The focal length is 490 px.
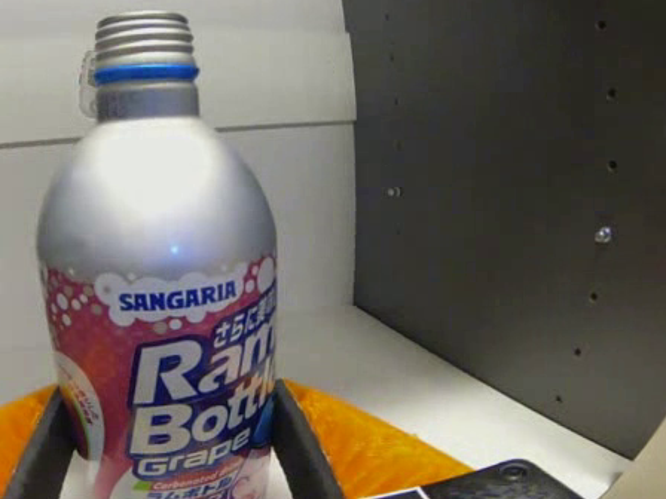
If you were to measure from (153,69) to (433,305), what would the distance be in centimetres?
23.5

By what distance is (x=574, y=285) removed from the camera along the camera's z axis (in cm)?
19.6

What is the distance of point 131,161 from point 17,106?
184 mm

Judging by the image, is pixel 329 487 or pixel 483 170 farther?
pixel 483 170

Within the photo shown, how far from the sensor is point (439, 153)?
258 mm

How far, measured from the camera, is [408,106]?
0.270m

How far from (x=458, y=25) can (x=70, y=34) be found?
0.214 meters

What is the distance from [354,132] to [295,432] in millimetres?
249

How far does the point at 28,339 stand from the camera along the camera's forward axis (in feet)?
0.834

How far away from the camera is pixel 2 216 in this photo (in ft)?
0.721

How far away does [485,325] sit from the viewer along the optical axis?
250mm

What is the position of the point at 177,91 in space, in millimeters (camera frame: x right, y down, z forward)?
(-34, -40, 96)

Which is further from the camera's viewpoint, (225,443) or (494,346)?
(494,346)

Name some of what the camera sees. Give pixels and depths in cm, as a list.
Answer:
- white cabinet floor [430, 397]: 24.6 cm

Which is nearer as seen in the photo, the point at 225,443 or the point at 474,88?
the point at 225,443

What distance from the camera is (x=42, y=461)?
0.291 feet

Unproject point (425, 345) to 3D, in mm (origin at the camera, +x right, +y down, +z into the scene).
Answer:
(62, 70, 298)

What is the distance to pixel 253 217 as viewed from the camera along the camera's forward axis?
0.102m
